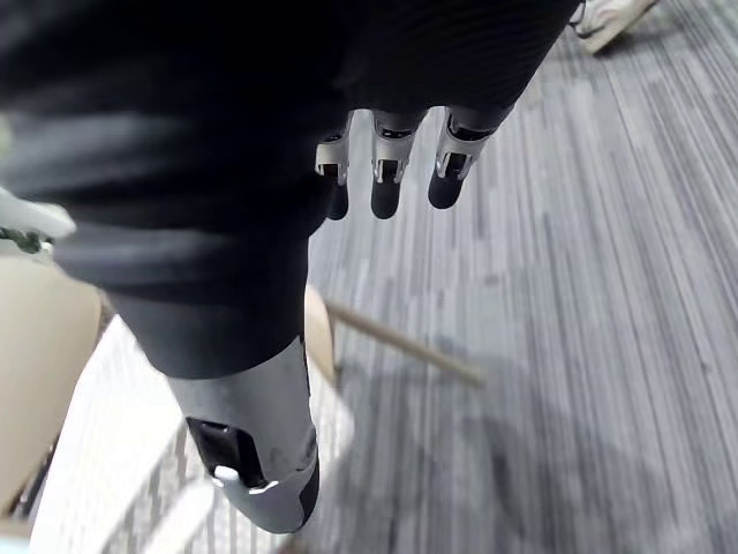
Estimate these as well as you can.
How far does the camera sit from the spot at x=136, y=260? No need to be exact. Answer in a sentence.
I'd say 2in.
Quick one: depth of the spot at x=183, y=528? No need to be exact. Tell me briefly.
Roughly 8in.
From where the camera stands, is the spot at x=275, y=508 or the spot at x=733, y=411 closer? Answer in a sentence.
The spot at x=275, y=508 is closest.
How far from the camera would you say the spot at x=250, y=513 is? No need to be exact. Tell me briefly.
3in from the camera.
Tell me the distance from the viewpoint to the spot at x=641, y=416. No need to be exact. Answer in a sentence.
It's about 19in away.
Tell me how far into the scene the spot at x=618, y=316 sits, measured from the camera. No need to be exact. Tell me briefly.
Looks like 22in.
